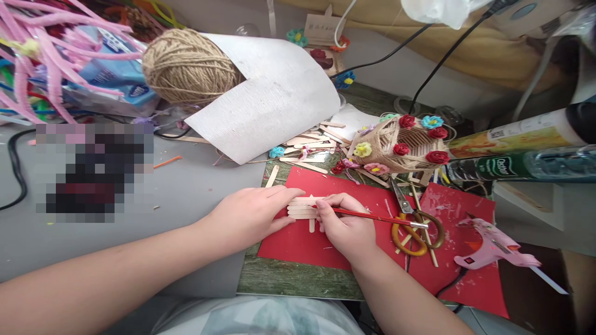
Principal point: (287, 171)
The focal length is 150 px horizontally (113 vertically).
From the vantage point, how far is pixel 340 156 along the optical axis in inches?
12.11

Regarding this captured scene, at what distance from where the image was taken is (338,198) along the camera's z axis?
23.1 centimetres

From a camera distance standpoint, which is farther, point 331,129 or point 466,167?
point 466,167

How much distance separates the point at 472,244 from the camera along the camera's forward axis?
0.315 m

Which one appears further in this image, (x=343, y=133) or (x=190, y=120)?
(x=343, y=133)

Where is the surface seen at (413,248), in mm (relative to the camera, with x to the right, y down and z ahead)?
(259, 210, 302)

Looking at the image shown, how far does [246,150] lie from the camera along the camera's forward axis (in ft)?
0.753

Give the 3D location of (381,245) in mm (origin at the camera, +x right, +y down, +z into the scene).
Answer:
(192, 200, 299)

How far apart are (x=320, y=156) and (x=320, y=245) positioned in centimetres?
21.9

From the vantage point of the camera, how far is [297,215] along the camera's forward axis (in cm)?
26.2

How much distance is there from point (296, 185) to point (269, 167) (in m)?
0.068

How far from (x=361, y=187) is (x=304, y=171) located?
12.7 cm

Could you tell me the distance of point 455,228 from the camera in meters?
0.338

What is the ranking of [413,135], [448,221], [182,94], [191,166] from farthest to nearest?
1. [448,221]
2. [413,135]
3. [191,166]
4. [182,94]

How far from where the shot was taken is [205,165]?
0.250 meters

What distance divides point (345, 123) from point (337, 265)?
0.369 m

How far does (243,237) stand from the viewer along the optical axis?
0.575 feet

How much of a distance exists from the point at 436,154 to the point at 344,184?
0.494 feet

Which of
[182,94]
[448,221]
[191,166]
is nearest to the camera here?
[182,94]

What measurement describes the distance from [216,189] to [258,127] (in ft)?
0.497

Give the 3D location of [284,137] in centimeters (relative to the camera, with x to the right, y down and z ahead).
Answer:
(-0.5, -7.6, 25.3)

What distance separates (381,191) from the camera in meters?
0.309

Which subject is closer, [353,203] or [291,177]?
[353,203]
